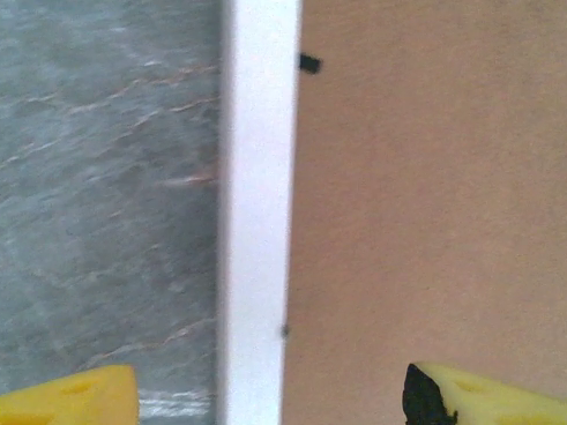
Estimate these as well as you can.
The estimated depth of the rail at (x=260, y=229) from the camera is 5 inches.
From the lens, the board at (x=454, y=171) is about 6 inches away.
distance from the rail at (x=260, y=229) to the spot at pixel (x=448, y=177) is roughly 3 inches
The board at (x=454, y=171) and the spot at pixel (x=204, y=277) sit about 4 inches from each other.
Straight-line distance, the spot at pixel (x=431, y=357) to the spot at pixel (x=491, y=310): 1 inch.
